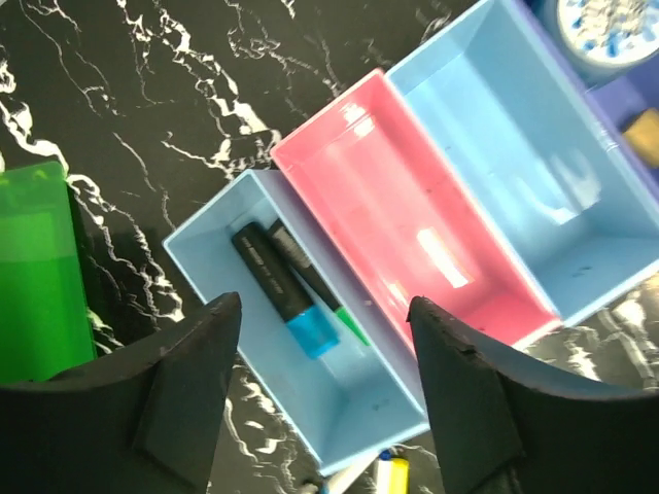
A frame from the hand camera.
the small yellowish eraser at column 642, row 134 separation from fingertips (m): 0.246
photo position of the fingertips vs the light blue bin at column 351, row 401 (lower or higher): higher
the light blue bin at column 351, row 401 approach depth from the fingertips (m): 0.024
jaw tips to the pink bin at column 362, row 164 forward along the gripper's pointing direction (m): 0.149
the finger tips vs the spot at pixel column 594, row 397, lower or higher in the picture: higher
